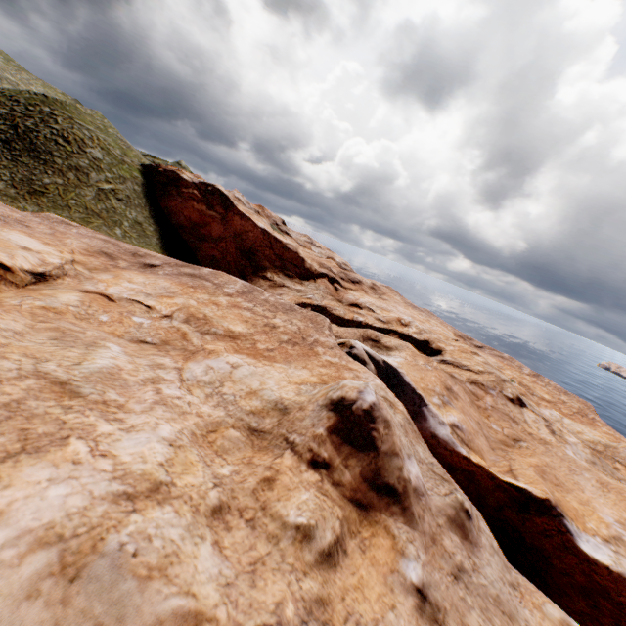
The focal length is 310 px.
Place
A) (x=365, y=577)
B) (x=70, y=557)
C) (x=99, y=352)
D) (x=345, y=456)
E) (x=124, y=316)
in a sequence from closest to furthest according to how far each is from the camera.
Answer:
(x=70, y=557)
(x=365, y=577)
(x=345, y=456)
(x=99, y=352)
(x=124, y=316)

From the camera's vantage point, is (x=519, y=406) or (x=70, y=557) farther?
(x=519, y=406)

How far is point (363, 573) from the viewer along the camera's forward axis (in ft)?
30.6

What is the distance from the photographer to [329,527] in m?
9.84

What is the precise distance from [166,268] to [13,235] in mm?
8533

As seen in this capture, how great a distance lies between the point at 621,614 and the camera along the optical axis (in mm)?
15234

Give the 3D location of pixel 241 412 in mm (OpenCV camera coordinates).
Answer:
(-3108, 4292, 13531)

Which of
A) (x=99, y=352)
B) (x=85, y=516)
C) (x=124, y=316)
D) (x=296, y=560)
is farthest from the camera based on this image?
(x=124, y=316)

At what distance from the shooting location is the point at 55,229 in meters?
21.7

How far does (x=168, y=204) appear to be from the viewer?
37188mm

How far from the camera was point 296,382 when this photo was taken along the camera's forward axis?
1644 centimetres

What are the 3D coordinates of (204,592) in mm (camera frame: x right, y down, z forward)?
(-2382, 6155, 6898)

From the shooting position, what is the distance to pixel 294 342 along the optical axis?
66.3 feet

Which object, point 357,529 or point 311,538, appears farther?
point 357,529

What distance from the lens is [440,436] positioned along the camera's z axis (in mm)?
18797

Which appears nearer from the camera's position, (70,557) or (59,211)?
(70,557)

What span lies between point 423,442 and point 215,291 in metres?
16.6

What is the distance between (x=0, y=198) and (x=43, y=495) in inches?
1106

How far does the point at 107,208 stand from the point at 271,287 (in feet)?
58.7

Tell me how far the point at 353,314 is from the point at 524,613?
26.3 meters

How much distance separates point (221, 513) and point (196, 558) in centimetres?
160

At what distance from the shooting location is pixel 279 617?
689 cm

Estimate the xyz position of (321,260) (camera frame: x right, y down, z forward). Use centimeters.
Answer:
(130, -816, 4881)
